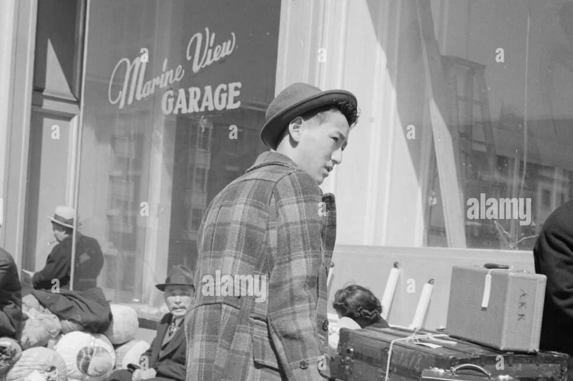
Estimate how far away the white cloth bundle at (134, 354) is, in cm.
839.8
